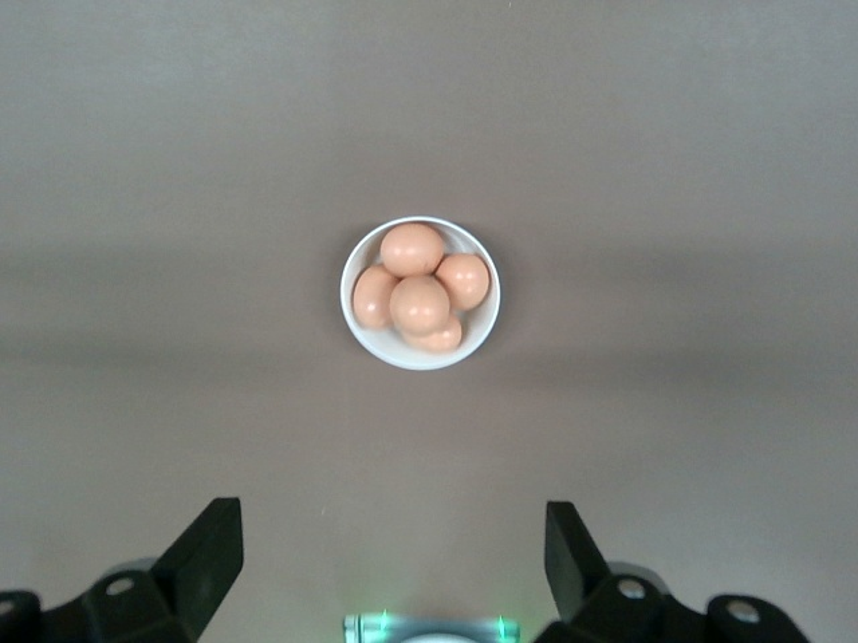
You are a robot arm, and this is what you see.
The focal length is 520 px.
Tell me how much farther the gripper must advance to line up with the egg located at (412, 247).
0.220m.

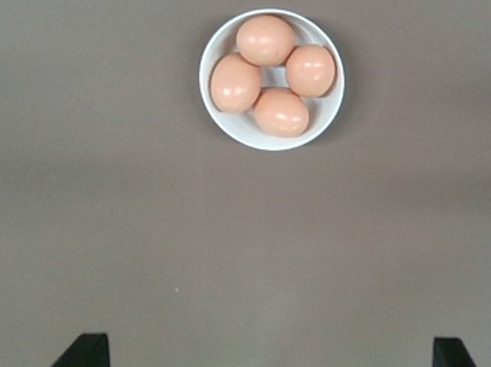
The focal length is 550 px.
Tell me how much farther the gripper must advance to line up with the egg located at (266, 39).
0.290m.

